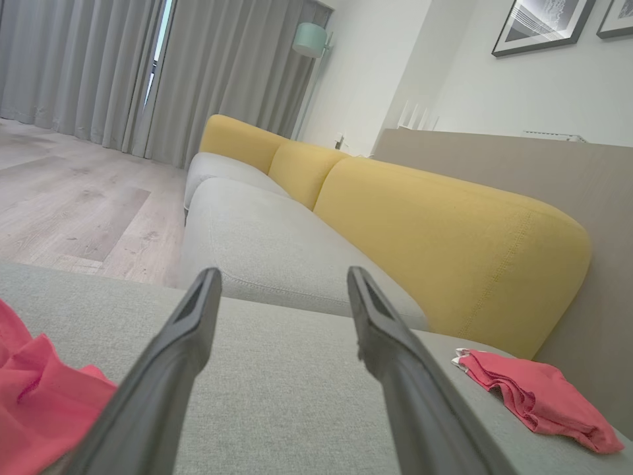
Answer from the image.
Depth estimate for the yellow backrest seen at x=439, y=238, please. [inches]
~35.8 in
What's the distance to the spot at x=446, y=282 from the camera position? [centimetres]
~84.5 cm
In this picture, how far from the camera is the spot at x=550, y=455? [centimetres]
~35.0 cm
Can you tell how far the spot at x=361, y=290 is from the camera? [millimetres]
~95 mm
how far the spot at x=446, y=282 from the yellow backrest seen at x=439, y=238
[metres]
~0.129 m
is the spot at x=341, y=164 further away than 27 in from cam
yes
